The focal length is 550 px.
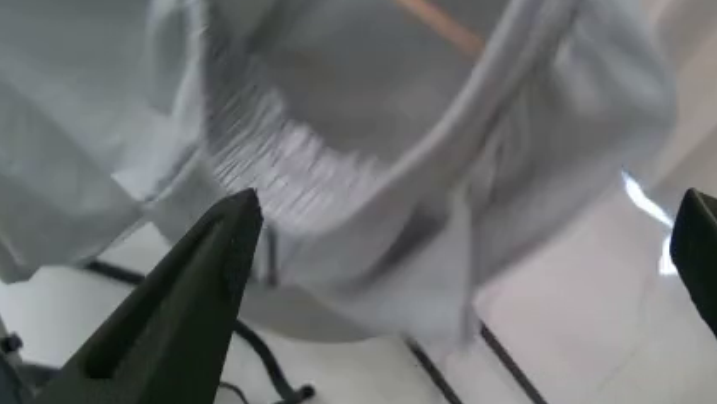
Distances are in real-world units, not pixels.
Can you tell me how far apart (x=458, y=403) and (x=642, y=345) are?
45.8cm

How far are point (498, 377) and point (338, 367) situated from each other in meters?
0.312

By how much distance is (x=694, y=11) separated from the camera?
1098 millimetres

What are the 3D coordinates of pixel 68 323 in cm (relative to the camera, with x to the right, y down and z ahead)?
(-47.4, 20.0, 95.6)

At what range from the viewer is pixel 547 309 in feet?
3.728

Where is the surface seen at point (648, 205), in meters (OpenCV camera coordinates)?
(0.744, 0.007, 1.344)

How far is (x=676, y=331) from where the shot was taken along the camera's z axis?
3.807 ft

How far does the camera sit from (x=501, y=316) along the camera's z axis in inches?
43.68

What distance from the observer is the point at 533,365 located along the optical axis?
106.1 cm

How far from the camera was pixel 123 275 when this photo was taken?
1011mm

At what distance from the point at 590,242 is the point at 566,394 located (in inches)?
15.12

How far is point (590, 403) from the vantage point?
1037 mm

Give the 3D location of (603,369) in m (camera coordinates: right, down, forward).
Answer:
(0.507, 0.347, 1.082)

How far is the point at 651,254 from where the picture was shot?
126.9cm

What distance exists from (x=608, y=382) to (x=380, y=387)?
1.576ft

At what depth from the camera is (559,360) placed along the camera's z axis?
1078 millimetres

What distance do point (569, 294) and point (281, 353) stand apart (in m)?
0.628
